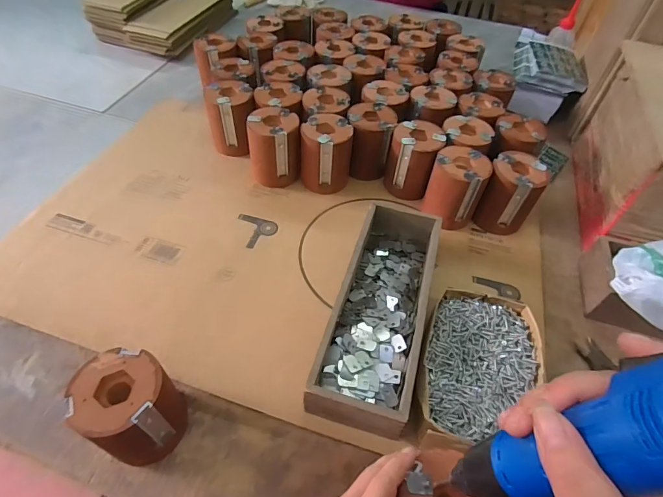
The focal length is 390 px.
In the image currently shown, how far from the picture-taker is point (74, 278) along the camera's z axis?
1.637 feet

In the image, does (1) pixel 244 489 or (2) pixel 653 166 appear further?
(2) pixel 653 166

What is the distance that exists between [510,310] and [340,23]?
689mm

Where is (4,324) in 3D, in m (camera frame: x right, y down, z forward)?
(-0.399, 0.093, 0.481)

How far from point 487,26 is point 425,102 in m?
0.628

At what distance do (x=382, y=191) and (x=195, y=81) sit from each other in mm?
507

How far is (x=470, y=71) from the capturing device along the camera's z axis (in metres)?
0.740

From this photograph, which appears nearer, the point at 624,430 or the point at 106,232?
the point at 624,430

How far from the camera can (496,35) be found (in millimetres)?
1064

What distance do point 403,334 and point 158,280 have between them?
315 millimetres

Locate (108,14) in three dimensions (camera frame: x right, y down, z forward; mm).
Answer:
(-476, -498, 838)

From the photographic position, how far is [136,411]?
33.0cm

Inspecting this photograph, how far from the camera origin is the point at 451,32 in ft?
2.737

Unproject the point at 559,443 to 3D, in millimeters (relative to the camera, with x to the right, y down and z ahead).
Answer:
(97, 83, 167)

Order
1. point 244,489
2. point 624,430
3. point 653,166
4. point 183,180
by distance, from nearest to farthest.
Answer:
1. point 624,430
2. point 244,489
3. point 653,166
4. point 183,180

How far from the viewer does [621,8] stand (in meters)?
0.705

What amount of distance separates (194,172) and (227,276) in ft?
0.747

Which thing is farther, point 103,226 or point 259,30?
point 259,30

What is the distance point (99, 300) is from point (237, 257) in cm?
17.4

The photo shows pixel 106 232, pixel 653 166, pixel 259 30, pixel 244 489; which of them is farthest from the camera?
pixel 259 30

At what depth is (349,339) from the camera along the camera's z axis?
428 mm

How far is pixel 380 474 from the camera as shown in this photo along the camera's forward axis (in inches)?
11.83

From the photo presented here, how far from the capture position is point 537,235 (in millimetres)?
605
